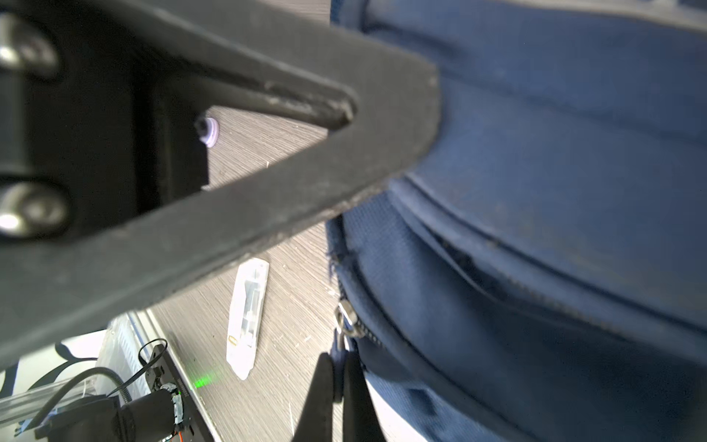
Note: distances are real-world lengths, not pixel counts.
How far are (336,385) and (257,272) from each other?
247mm

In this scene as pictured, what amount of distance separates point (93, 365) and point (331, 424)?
801 mm

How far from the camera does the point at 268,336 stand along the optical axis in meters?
0.302

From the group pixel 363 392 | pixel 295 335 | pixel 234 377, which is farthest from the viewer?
pixel 234 377

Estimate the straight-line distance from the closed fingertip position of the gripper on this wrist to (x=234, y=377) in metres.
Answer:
0.308

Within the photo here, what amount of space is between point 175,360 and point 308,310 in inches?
11.63

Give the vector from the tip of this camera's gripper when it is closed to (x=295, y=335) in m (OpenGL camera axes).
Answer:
(-0.048, -0.070, -0.186)

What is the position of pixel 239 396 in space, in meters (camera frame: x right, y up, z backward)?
(-0.129, -0.212, -0.321)

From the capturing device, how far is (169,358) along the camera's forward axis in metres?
0.411

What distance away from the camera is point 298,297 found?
0.924ft

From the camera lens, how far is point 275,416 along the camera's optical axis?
287 mm

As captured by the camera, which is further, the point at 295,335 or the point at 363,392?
the point at 295,335

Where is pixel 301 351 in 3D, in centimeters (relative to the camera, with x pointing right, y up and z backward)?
(-4.2, -13.4, -27.4)

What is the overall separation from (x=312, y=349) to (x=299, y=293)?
5.8 centimetres

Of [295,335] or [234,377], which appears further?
[234,377]

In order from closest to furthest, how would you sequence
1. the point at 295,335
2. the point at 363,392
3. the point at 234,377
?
1. the point at 363,392
2. the point at 295,335
3. the point at 234,377

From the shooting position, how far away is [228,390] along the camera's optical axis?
334mm

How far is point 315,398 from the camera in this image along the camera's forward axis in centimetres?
7.0

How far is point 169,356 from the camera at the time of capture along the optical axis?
413 millimetres

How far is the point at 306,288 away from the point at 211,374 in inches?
8.44

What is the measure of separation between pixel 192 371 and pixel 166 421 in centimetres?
6.1

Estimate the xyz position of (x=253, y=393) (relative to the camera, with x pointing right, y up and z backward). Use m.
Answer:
(-0.106, -0.199, -0.308)

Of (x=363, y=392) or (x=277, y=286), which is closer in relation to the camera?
(x=363, y=392)

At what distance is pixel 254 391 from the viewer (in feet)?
1.007

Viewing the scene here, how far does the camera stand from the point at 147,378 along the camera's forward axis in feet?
1.361

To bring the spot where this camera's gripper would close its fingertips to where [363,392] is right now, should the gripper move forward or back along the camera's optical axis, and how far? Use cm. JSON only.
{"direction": "back", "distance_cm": 2.3}
